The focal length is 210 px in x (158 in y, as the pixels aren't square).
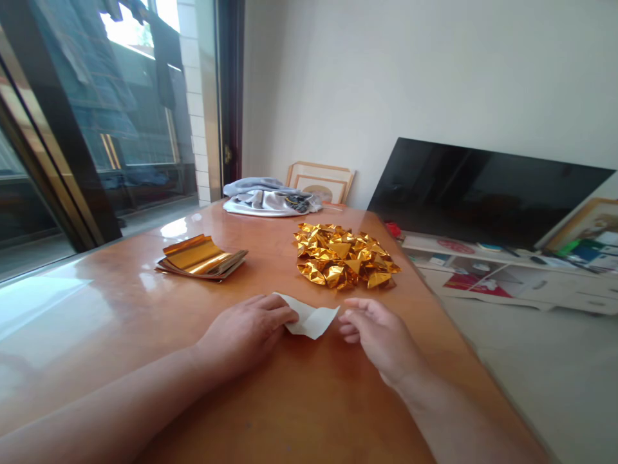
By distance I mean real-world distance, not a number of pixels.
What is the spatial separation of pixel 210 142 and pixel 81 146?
2.683 feet

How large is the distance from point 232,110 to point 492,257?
6.715ft

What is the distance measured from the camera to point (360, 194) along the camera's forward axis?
1512mm

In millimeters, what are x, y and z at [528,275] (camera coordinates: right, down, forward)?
(1602, 421, 1485)

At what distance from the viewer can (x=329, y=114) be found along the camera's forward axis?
4.473ft

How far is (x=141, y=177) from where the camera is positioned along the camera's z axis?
42.15 inches

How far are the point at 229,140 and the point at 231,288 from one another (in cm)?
126.9

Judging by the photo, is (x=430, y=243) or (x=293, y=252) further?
(x=430, y=243)

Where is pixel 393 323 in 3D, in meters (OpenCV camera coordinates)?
(0.107, 0.155, 0.255)

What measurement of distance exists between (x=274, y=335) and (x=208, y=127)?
1.438 meters

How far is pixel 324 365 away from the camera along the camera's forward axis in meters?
0.303

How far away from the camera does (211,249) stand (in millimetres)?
482

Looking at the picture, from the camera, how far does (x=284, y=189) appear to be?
1.009m

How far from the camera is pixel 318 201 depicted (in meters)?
1.154

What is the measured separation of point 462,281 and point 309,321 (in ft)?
6.318

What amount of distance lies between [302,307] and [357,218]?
46.91 inches

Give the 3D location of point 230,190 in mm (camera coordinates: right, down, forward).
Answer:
(-370, -260, 979)

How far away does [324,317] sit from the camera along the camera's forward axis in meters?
0.327

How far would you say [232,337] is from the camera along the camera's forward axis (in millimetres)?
226
